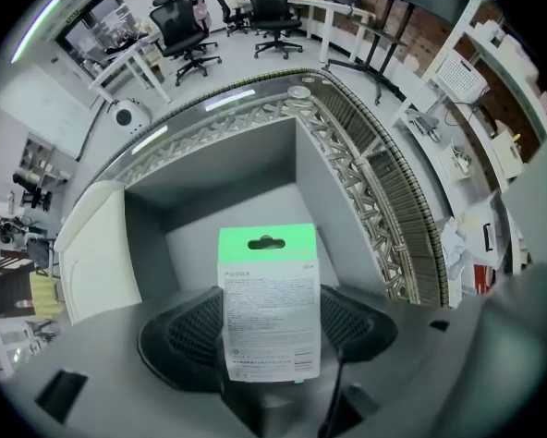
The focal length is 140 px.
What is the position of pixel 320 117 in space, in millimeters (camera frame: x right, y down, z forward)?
(60, -129, 150)

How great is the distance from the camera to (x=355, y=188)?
0.129m

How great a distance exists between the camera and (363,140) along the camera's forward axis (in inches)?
5.42

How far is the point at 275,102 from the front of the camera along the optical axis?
0.509ft

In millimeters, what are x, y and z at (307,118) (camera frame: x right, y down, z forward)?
(43, -126, 151)

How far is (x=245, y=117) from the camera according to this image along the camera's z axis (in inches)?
5.95

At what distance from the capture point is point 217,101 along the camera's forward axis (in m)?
0.152

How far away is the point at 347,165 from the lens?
13.3 cm

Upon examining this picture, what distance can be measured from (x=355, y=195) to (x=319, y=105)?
5.11 inches

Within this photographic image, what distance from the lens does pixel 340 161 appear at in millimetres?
135

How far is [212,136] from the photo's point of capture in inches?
5.76

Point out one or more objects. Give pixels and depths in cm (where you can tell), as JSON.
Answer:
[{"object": "metal lattice container", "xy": [352, 166], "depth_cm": 13.4}, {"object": "small package", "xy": [268, 300]}]

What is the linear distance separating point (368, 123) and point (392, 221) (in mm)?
118
